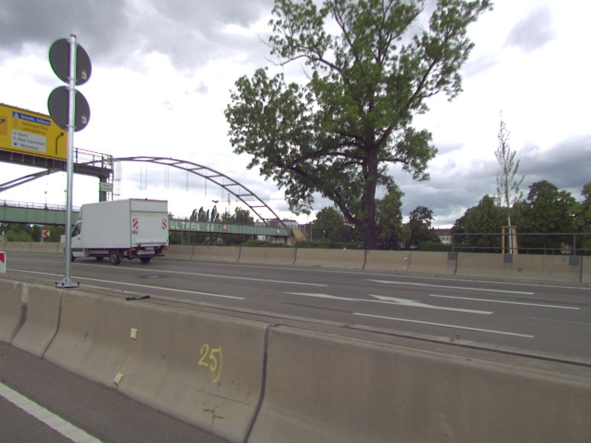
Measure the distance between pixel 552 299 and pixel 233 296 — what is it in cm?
703

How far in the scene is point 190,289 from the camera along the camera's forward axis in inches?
470

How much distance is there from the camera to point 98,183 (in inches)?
1179

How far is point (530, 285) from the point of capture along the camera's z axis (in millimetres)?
12664

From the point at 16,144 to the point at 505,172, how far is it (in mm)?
25523

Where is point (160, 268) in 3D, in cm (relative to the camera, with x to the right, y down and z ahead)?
(-583, 197, 1932)

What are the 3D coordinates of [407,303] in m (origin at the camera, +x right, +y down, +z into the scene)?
(2.34, 1.66, 9.54)

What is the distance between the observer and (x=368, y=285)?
1261cm

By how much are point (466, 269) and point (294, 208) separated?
61.5 feet

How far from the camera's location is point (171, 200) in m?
20.9

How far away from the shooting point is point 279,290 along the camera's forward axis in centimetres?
1181

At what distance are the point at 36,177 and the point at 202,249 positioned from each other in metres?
52.5

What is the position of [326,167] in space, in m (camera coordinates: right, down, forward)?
(1.77, -3.05, 26.52)

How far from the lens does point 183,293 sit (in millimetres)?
11146

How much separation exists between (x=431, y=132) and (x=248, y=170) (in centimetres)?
1084

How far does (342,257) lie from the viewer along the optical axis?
1824 centimetres

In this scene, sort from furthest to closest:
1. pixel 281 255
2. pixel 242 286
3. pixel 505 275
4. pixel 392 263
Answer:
pixel 281 255 > pixel 392 263 > pixel 505 275 > pixel 242 286

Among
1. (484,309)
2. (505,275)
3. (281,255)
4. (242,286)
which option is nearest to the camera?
(484,309)

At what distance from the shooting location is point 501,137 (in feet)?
68.3

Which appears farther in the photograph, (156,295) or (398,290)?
(398,290)

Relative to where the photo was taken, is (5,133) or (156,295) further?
(5,133)

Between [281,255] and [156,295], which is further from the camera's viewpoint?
[281,255]

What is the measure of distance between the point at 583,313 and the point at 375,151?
17.6 m
